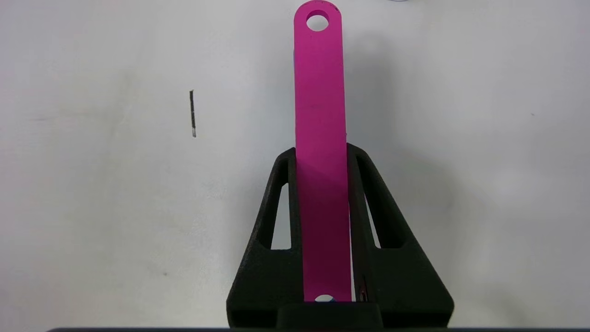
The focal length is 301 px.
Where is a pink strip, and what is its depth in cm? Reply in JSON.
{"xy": [318, 115], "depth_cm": 12.2}
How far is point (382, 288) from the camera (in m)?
0.07
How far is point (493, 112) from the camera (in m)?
0.15
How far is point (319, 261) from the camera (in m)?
0.12
